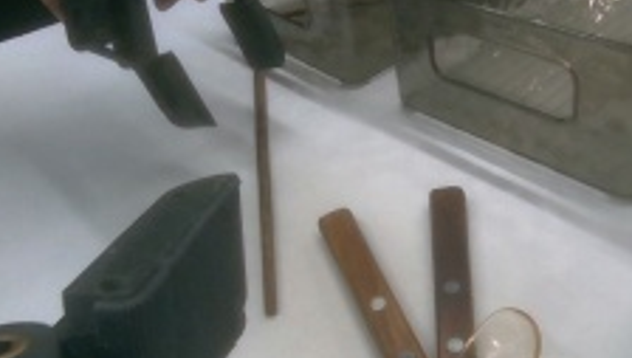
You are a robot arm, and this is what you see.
(1) Would you say pixel [593, 49] sits under 15 cm away from the camera?
A: Yes
B: No
Solution: B
(2) Would you say pixel [421, 105] sits under 20 cm away from the camera?
A: Yes
B: No
Solution: B
(3) Would you say pixel [458, 18] sits under 10 cm away from the camera?
A: No
B: Yes
Solution: A
